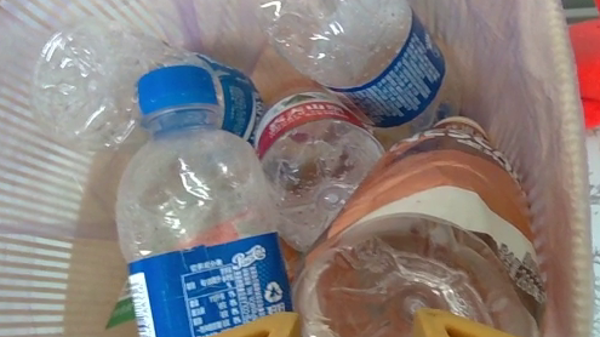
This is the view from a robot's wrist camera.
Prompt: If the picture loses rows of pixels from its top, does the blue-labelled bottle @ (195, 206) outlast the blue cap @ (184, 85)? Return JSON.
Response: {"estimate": "yes"}

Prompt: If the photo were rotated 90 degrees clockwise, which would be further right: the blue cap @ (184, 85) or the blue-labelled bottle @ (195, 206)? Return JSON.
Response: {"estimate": "the blue cap"}

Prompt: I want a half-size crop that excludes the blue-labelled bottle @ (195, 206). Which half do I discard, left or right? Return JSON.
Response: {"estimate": "left"}

